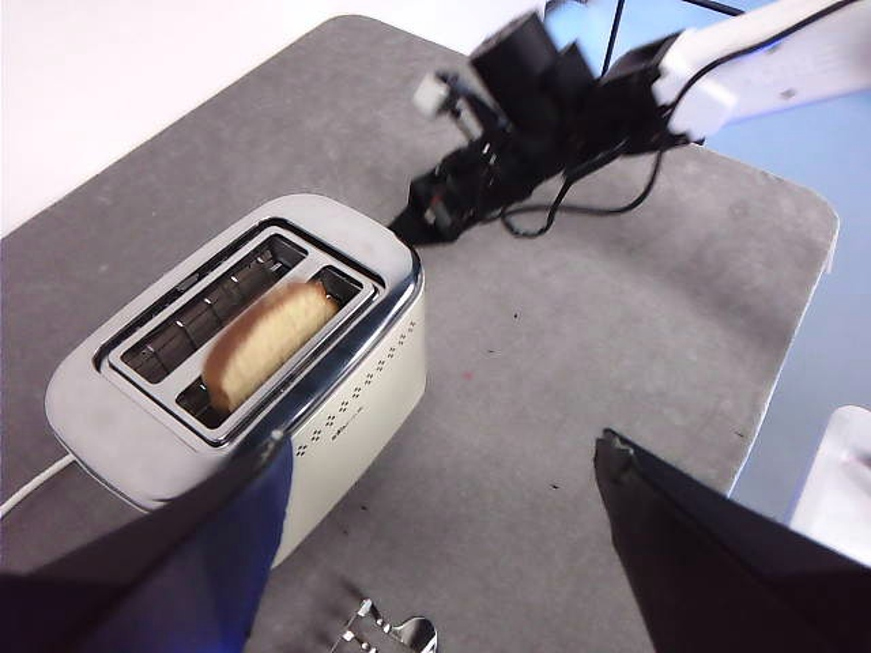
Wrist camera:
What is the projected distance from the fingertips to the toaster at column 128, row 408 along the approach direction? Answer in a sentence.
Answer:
Looking down the gripper's axis, the fingertips are behind the toaster at column 128, row 408 by 22.4 centimeters.
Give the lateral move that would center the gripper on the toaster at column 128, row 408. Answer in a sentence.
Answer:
Lining my fingers up with the toaster at column 128, row 408 takes a sideways move of 19.4 centimeters to the left.
